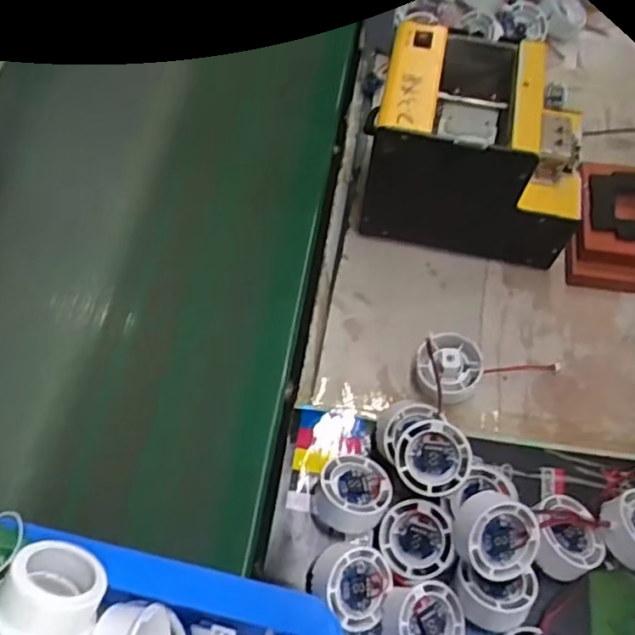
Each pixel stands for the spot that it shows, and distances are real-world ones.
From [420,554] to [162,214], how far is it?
1.298 ft

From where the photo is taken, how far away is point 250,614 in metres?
0.351

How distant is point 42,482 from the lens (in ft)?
1.666

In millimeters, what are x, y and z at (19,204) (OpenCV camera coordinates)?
(-302, -115, 641)

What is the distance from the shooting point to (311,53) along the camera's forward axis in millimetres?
751

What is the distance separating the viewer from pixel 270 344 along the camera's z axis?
1.839ft

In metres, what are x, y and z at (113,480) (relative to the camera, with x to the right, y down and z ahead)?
(-0.164, 0.131, 0.506)

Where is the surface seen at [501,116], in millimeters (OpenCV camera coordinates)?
(152, -166, 523)

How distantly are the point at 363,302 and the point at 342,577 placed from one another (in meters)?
0.238

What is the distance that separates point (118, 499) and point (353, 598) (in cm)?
19.9

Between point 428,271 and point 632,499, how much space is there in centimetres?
25.5

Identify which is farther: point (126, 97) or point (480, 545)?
point (126, 97)

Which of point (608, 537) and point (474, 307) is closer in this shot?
point (608, 537)

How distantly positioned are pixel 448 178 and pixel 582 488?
0.269 metres

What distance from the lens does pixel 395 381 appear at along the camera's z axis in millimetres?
542

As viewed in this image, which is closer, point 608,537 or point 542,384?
point 608,537

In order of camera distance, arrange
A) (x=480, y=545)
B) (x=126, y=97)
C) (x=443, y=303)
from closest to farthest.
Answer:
(x=480, y=545) < (x=443, y=303) < (x=126, y=97)

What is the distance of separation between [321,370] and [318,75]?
1.256ft

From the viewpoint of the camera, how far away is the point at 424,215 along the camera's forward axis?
0.562 m

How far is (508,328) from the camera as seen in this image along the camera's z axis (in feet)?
1.843

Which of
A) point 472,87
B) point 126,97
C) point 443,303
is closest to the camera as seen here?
point 472,87

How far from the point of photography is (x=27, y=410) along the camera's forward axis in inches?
21.40

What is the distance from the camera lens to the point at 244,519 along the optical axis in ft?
1.589
